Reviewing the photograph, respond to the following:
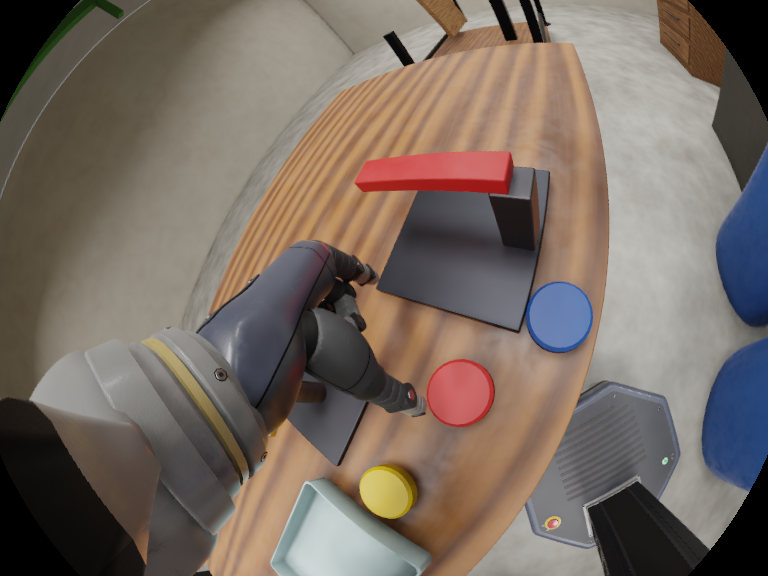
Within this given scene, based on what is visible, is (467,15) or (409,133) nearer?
(409,133)

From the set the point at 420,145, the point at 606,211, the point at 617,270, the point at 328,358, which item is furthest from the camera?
the point at 617,270

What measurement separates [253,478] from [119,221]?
4.481 meters

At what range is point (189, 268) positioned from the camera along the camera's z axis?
11.113ft

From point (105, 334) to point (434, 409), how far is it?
5.059 meters

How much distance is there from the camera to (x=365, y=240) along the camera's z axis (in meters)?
0.337

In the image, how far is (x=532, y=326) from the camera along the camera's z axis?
17.8 centimetres

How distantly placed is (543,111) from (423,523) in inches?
20.67

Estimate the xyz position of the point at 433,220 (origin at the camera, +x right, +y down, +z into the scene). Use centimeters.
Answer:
(5.5, -7.6, 27.2)

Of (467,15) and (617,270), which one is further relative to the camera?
(467,15)

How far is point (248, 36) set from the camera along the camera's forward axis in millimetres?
2595

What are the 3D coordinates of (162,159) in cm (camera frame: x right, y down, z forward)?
(-350.5, -203.3, 251.9)

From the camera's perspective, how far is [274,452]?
0.292 meters

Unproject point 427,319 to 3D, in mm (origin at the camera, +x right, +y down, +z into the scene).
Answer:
(43, 31, 248)

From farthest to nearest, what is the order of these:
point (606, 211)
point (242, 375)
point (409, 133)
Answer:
point (409, 133) > point (606, 211) > point (242, 375)

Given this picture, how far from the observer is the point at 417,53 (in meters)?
2.447

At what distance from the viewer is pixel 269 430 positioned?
2.71 inches

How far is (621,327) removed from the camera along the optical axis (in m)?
0.628

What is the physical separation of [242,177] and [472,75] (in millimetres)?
4601

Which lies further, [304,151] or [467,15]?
[467,15]

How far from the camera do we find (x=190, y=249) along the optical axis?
3.336 m

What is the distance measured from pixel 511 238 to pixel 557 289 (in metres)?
0.060

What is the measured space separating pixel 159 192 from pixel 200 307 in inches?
80.10
